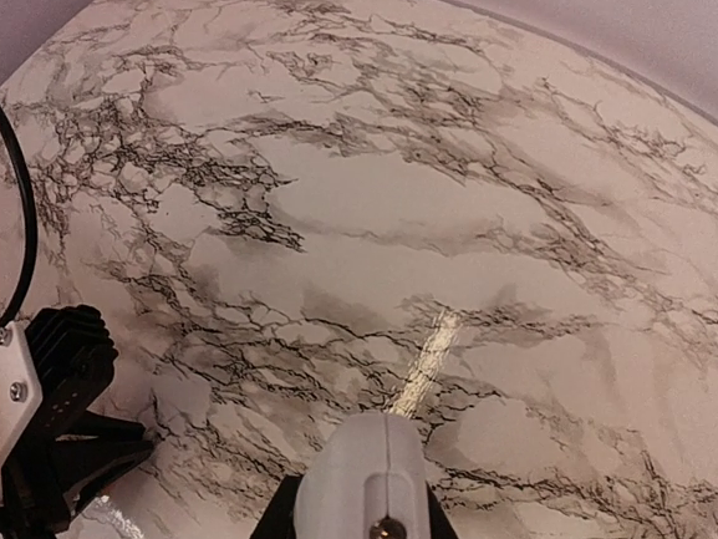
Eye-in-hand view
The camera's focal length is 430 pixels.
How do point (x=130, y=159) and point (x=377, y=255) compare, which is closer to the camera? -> point (x=377, y=255)
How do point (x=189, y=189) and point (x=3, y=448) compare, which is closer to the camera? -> point (x=3, y=448)
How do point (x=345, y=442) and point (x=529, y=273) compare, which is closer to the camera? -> point (x=345, y=442)
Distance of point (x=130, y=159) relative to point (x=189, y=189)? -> Somewhere around 7.8 cm.
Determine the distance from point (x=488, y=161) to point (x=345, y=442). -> About 27.6 cm.
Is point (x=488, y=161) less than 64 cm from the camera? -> yes
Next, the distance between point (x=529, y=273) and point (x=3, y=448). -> Roughly 29.1 cm.
